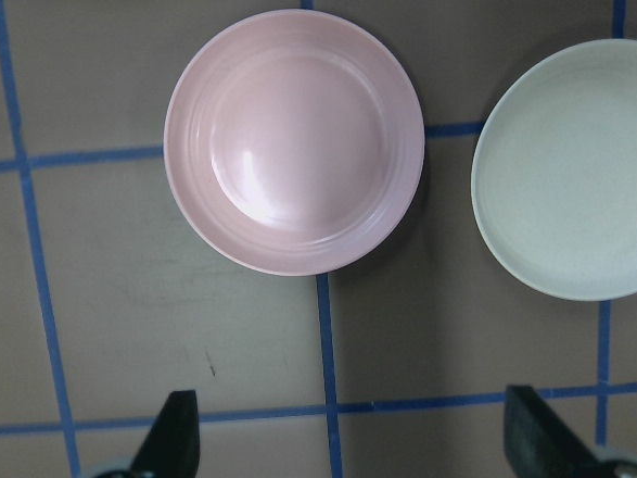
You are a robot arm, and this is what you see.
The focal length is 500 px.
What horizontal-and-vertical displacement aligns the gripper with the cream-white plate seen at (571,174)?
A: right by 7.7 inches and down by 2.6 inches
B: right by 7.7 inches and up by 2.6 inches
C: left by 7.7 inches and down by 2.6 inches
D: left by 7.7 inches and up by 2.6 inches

B

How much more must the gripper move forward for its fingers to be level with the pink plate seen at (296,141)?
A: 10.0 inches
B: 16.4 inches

A

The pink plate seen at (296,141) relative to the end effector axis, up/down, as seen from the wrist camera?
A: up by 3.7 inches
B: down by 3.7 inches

A

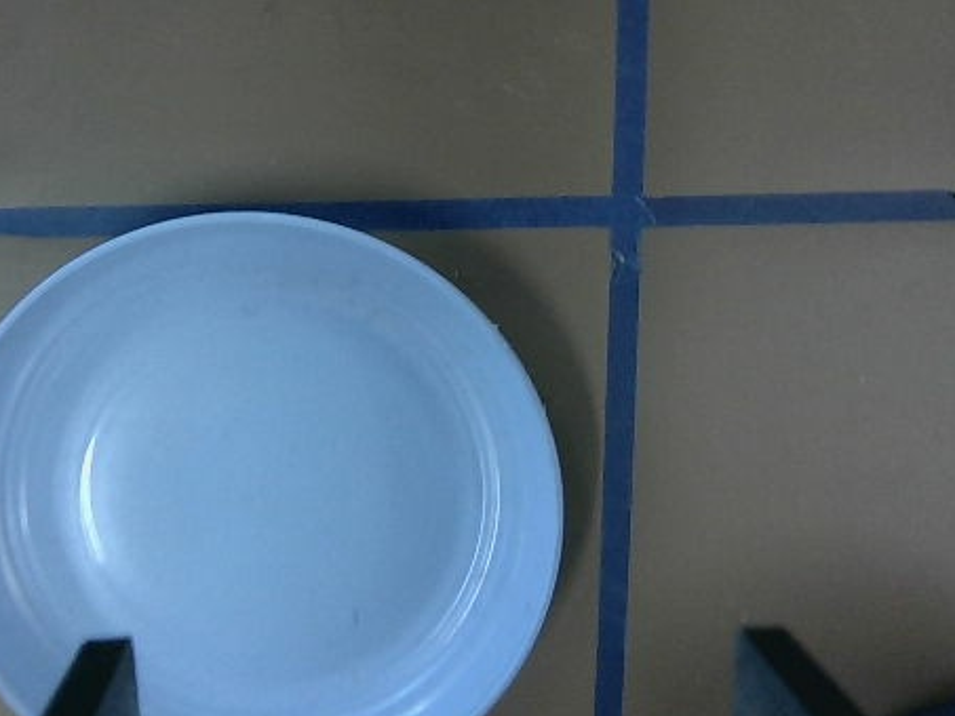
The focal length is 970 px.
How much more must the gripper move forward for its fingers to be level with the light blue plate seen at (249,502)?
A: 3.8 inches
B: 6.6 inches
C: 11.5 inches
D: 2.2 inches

B

